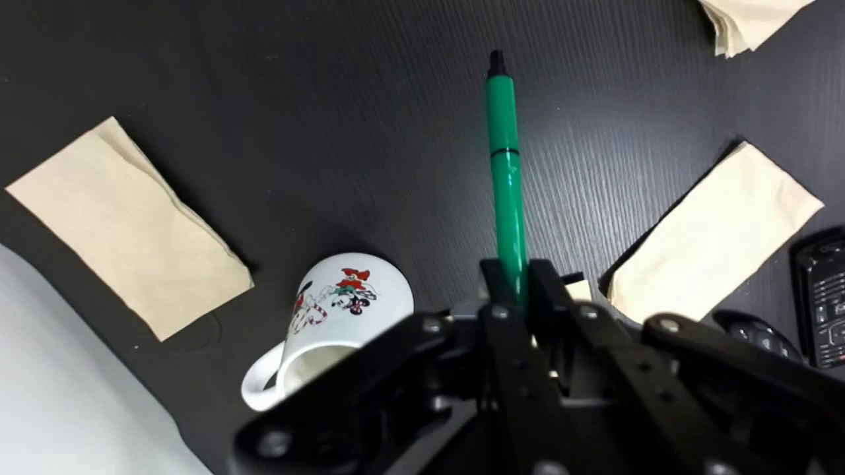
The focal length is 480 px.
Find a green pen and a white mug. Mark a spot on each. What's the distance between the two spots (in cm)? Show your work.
Green pen: pixel (500, 83), depth ≈ 18.3 cm
White mug: pixel (353, 295), depth ≈ 36.0 cm
Difference in the image plane ≈ 13.0 cm
Depth difference = 36.0 - 18.3 = 17.7 cm
Straight-line distance = √(difference in the image plane² + depth difference²) = √(13.0² + 17.7²) = 22.0 cm
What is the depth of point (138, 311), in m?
0.412
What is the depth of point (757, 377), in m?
0.100
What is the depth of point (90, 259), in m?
0.390
